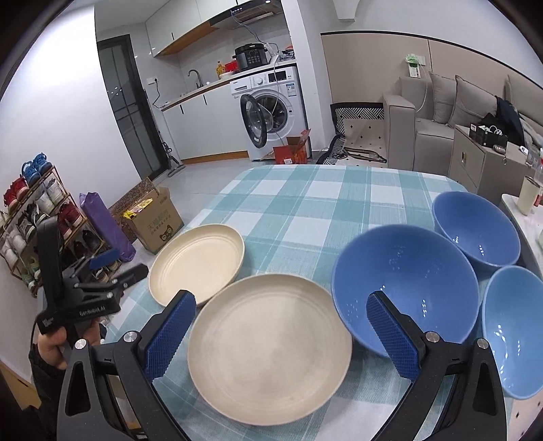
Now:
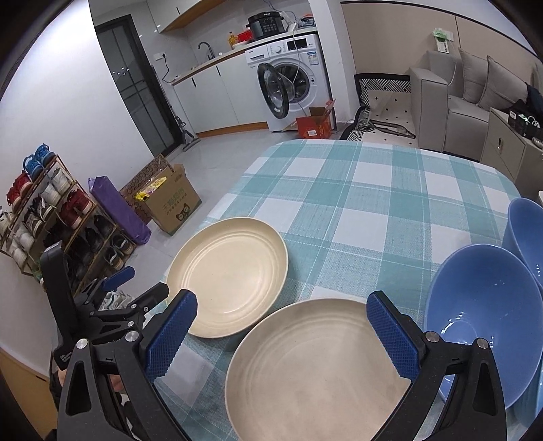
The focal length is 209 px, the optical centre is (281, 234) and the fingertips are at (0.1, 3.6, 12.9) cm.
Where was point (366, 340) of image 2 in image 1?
[302, 307]
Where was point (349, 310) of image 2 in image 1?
[287, 283]
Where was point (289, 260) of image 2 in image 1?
[247, 255]
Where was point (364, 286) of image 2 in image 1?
[304, 270]
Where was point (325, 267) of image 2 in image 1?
[274, 258]
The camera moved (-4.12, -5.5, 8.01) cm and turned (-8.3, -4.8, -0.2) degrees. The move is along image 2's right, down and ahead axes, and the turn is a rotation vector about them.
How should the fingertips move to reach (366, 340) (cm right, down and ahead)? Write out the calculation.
Same point in image 1: (302, 307)
Lens distortion: too large to triangulate
Depth ~ 19.0 cm
Right of the camera ~ 9.1 cm
Down from the camera ~ 11.3 cm
From the fingertips = (right, down, depth) - fingertips = (9.1, 11.3, 19.0) - (0.1, 3.6, 12.9) = (9.0, 7.7, 6.1) cm
Between the fingers? no
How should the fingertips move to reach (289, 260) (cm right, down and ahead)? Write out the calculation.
Same point in image 1: (247, 255)
Lens distortion: small
Corrected for the turn = (247, 255) rotated by (8.3, 4.8, 0.2) degrees = (265, 224)
Parallax in y = 224 - 260 = -36 px
Pixels from centre = 224 - 234 = -10 px
Depth = (focal length * move down - pixels from centre * move ahead) / parallax = (209 * (-5.5) - (-10) * 8.01) / (-36) = (-1149.5 - (-80.1)) / (-36) = -1069.4 / (-36) = 29.7 cm
Right of the camera = (x - centre x) * depth / focal length = (289 - 281) * 29.7 / 209 = 1.1 cm
Down from the camera = (y - centre y) * depth / focal length = (260 - 234) * 29.7 / 209 = 3.7 cm
From the fingertips = (right, down, depth) - fingertips = (1.1, 3.7, 29.7) - (0.1, 3.6, 12.9) = (1.0, 0.1, 16.8) cm
Between the fingers? no
